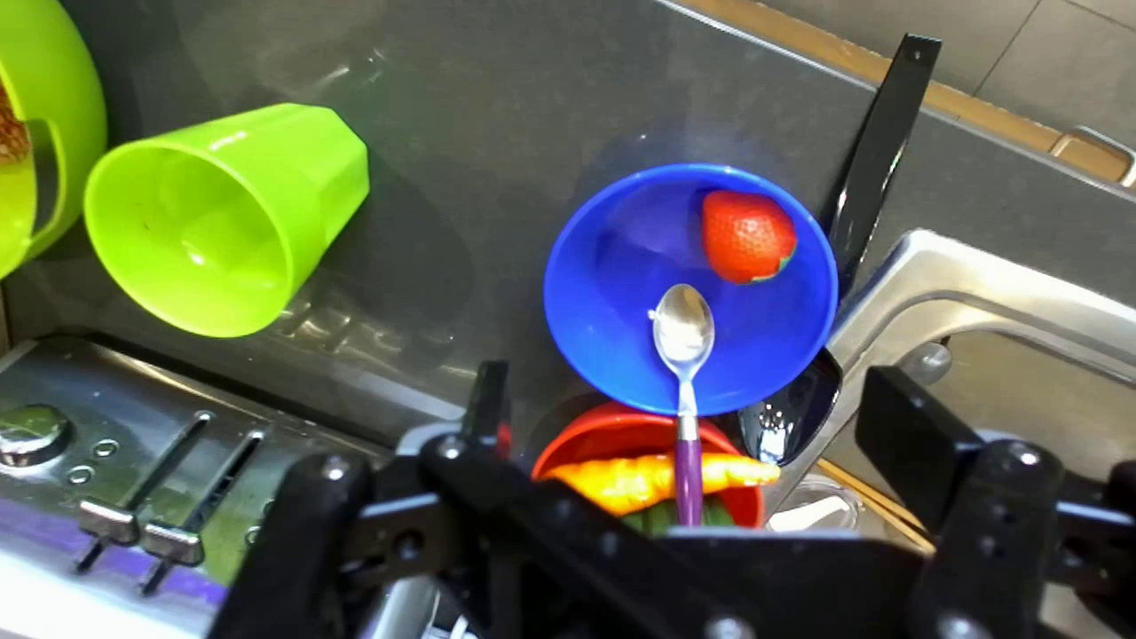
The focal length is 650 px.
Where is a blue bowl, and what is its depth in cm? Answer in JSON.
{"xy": [628, 254], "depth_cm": 35.4}
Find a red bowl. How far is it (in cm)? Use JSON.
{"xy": [617, 431], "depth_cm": 39.0}
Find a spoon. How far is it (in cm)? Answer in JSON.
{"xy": [684, 320], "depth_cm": 35.7}
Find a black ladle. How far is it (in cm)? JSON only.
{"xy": [783, 420], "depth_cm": 35.7}
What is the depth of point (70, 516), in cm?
33.3
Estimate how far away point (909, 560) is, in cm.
9.2
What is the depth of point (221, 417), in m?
0.401
